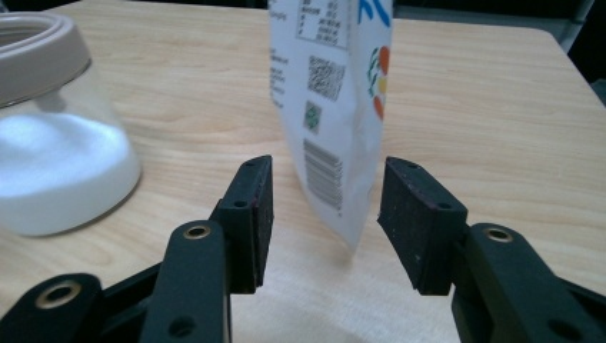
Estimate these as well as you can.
(1) Pixel (440, 200) nearer to the lens than pixel (46, 187)? True or false?
Solution: true
(2) What depth does the camera see pixel (452, 77) at? Use centimeters. Round it.
Solution: 30
(3) From the camera's point of view, is pixel (476, 182) more than 43 cm away? True or false?
Solution: false
(4) Check whether the distance from the camera to pixel (99, 297) exceeds 4.3 cm. True or false?
Solution: true
(5) I'd like to know the distance between pixel (46, 187) and pixel (440, 200). Use centimeters. Round it.
Solution: 17
